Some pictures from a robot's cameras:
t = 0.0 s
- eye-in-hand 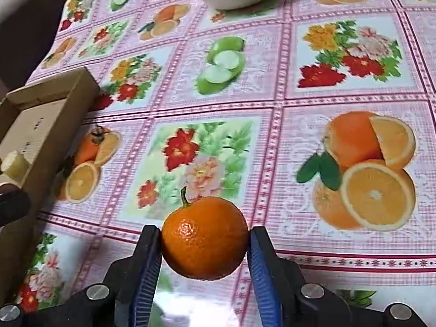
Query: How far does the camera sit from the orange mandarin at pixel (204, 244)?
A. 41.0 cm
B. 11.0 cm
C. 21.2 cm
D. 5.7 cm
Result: B
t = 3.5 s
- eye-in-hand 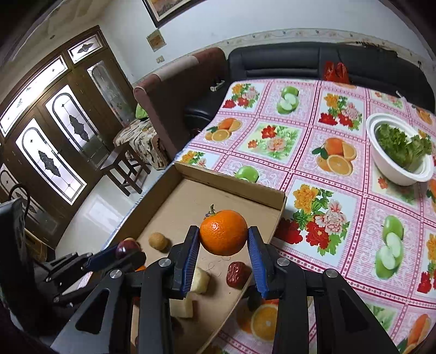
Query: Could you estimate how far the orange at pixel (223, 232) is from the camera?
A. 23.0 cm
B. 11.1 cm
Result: B
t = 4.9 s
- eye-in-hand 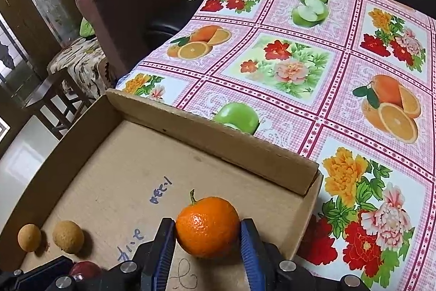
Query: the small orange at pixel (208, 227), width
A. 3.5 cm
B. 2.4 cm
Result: A
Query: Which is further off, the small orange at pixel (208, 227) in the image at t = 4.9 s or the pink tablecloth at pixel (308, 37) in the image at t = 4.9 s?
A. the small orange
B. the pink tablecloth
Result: B
